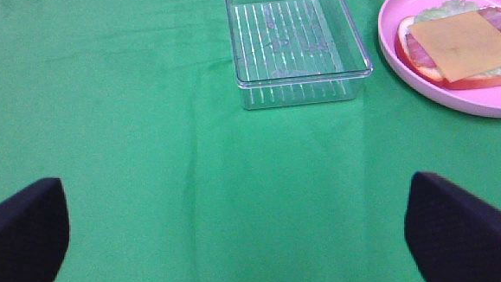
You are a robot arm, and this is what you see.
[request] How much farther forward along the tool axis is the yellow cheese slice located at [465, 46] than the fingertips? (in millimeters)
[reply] ~337 mm
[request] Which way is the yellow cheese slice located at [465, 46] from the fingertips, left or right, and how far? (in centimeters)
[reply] Right: 24.7 cm
